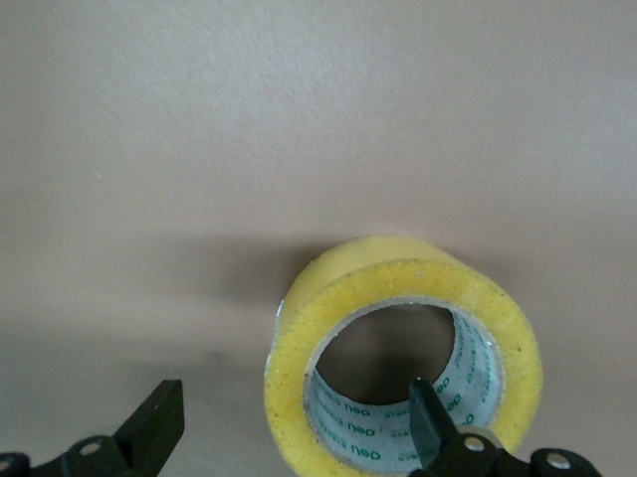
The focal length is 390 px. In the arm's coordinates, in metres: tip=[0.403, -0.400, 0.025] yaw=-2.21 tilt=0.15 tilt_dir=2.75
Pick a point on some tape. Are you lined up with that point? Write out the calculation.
Tape: pixel (328, 434)
Where the gripper would land: (297, 388)
Error right in the image: about 0.012 m
Error up in the image: about -0.015 m
Image right, in the arm's axes = (cos(yaw), sin(yaw)) = (cos(-2.21), sin(-2.21)) = (-0.597, -0.803)
Image up, in the arm's axes = (-sin(yaw), cos(yaw)) = (0.803, -0.597)
Move = error right * image right + error up * image up = 0.012 * (-0.597, -0.803) + (-0.015) * (0.803, -0.597) = (-0.019, -0.001) m
Goal = tip + move = (0.403, -0.400) + (-0.019, -0.001) = (0.384, -0.401) m
Distance to move = sqrt((-0.019)^2 + (-0.001)^2) = 0.019 m
Lined up (within 0.02 m)? 0.019 < 0.02, so yes
